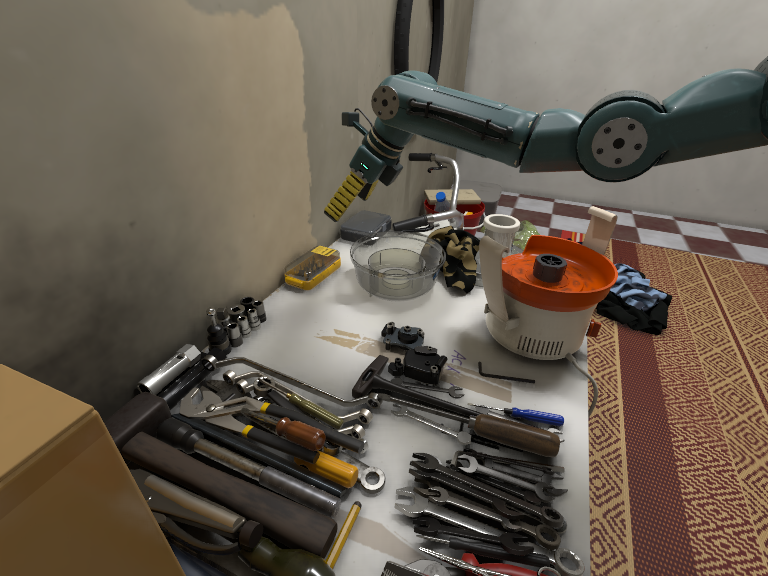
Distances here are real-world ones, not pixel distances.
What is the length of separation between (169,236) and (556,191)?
2.42m

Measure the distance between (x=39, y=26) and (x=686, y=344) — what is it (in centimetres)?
169.6

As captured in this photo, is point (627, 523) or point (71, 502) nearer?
point (71, 502)

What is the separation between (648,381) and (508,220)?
72.2 cm

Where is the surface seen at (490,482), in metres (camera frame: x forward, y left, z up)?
(0.475, -0.127, -0.231)

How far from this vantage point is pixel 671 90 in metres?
2.04

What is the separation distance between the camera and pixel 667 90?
6.705 feet

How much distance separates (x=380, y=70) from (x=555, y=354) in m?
0.87

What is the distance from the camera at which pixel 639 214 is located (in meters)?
2.32

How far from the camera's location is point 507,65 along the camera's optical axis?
2.26 meters

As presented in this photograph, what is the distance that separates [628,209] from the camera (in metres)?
2.38

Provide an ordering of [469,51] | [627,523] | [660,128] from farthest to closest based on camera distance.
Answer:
[469,51]
[627,523]
[660,128]

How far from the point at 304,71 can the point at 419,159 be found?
2.593 ft

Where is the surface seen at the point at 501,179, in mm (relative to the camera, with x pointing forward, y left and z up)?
(2582, -760, 702)

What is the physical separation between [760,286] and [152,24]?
2208 millimetres

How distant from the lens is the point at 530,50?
7.173 feet

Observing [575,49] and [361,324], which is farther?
[575,49]

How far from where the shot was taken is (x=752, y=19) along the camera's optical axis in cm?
180.8

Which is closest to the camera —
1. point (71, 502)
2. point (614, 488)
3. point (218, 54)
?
point (71, 502)

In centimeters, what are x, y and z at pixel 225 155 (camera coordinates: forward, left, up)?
(62.4, 24.8, 20.7)

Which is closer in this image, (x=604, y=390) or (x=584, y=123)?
(x=584, y=123)

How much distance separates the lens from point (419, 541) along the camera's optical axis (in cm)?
42.5

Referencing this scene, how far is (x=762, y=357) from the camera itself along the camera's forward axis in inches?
50.53
